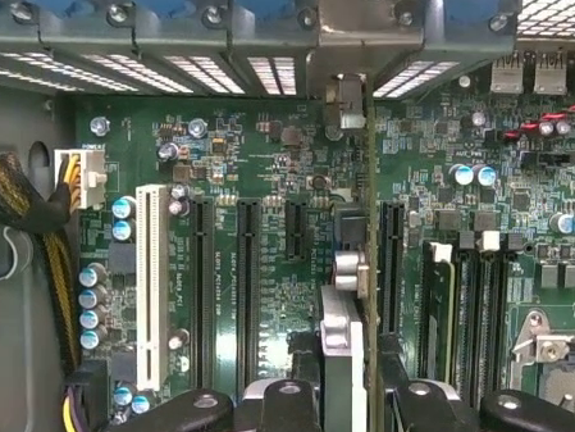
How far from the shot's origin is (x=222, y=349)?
22.8cm

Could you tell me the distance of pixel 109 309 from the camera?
227 millimetres

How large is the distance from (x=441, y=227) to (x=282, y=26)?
13.7 cm

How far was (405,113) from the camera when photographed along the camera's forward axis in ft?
0.700

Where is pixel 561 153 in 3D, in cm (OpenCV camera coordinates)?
(11.6, -2.6, 20.5)

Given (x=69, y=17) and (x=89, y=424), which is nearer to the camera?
(x=69, y=17)

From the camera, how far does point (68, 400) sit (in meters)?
0.206

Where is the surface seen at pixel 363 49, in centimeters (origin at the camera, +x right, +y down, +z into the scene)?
(1.7, -3.8, 11.2)

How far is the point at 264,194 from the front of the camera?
0.220 meters

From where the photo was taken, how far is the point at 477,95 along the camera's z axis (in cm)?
20.9

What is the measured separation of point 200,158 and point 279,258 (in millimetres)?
55

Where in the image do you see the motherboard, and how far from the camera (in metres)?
[521,196], 0.216 metres

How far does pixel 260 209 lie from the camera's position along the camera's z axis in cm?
21.9

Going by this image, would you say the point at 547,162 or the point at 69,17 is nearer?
the point at 69,17

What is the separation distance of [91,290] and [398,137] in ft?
0.482

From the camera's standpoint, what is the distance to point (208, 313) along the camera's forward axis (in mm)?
226

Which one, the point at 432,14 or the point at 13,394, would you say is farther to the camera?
the point at 13,394

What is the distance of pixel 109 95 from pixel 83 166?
0.037m

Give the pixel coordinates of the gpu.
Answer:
(342, 355)
